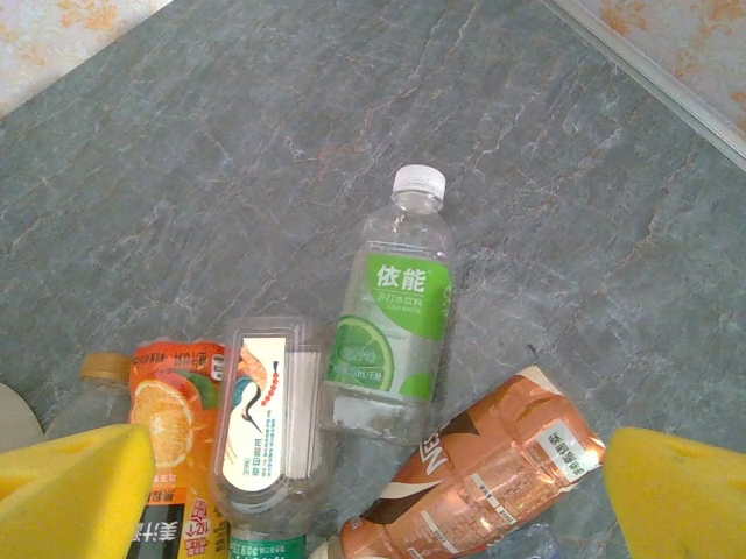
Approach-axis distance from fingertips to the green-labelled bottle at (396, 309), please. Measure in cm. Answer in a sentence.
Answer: Moving straight along its axis, the tool tip reaches the level of the green-labelled bottle at (396, 309) after 13.8cm.
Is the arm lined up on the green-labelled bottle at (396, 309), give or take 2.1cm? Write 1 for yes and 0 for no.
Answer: 0
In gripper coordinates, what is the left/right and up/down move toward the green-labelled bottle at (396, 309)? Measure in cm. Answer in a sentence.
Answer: To center the green-labelled bottle at (396, 309) on the tool axis, the gripper moves 1.0cm right and 4.8cm down.
